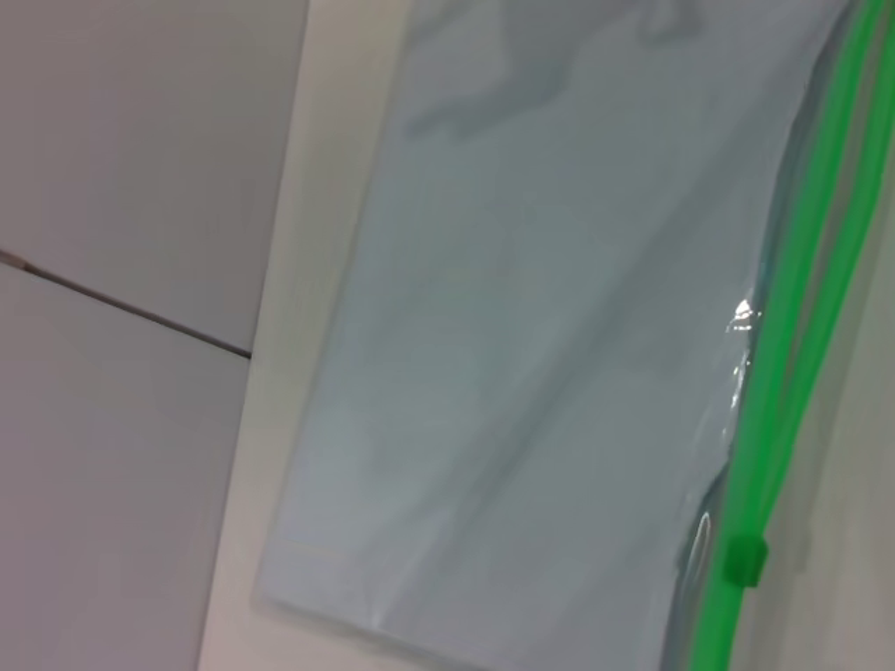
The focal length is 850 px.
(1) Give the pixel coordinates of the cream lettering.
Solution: I'd need a view that shows the cream lettering, and this one doesn't.
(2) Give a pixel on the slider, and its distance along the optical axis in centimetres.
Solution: (744,562), 25.4 centimeters
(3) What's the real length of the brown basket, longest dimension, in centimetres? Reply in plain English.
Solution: I can't spot any brown basket.
